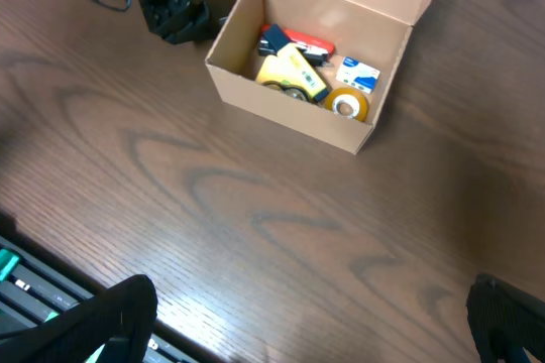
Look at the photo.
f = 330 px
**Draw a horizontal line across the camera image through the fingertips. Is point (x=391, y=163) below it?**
No.

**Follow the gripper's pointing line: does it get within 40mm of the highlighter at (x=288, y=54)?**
No.

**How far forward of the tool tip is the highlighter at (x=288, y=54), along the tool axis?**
374mm.

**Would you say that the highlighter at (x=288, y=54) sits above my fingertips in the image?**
Yes.

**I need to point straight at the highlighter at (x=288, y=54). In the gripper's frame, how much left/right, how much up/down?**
Left: 27mm, then up: 43mm.

